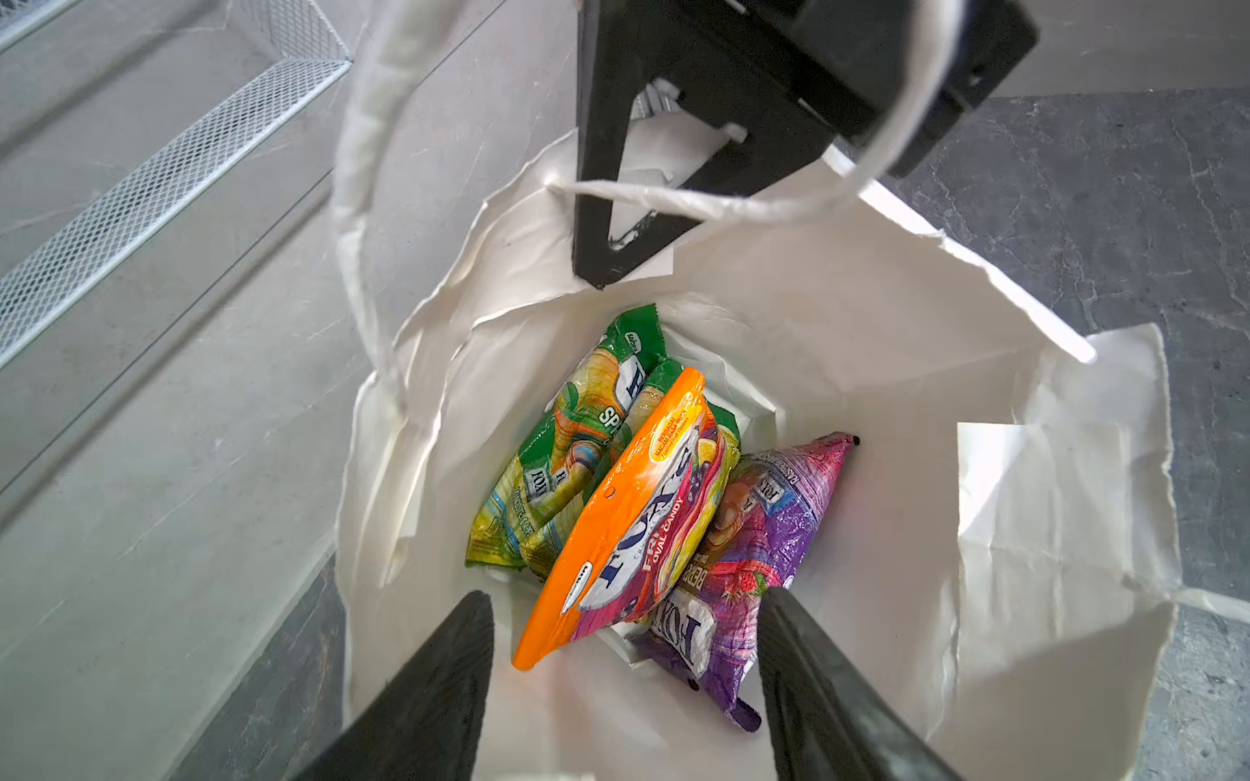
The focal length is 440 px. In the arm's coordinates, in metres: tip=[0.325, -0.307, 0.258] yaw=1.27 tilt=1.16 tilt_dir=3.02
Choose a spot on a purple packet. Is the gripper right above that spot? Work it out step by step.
Purple packet: at (765, 541)
Spot straight below the gripper: (735, 674)
Gap right in the picture ≈ 0.024 m
Gap up in the picture ≈ 0.048 m
Picture right, in the arm's axes = (cos(yaw), sin(yaw)) = (cos(1.27), sin(1.27)) = (0.296, 0.955)
Picture up, in the arm's axes = (-sin(yaw), cos(yaw)) = (-0.955, 0.296)
Move = gap right * picture right + gap up * picture up = 0.024 * (0.296, 0.955) + 0.048 * (-0.955, 0.296) = (-0.039, 0.037) m
Target = tip + move = (0.325, -0.307) + (-0.039, 0.037) = (0.286, -0.270) m
Length of the move = sqrt((-0.039)^2 + 0.037^2) = 0.054 m
Lined up (within 0.02 m)? 0.054 >= 0.02, so no
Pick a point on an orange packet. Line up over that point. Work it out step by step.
Orange packet: at (637, 515)
Spot straight below the gripper: (735, 674)
Gap right in the picture ≈ -0.023 m
Gap up in the picture ≈ 0.050 m
Picture right, in the arm's axes = (cos(yaw), sin(yaw)) = (cos(1.27), sin(1.27)) = (0.296, 0.955)
Picture up, in the arm's axes = (-sin(yaw), cos(yaw)) = (-0.955, 0.296)
Move = gap right * picture right + gap up * picture up = -0.023 * (0.296, 0.955) + 0.050 * (-0.955, 0.296) = (-0.055, -0.007) m
Target = tip + move = (0.325, -0.307) + (-0.055, -0.007) = (0.270, -0.314) m
Length of the move = sqrt((-0.055)^2 + (-0.007)^2) = 0.055 m
Lined up to begin with (within 0.02 m)? 0.055 >= 0.02, so no
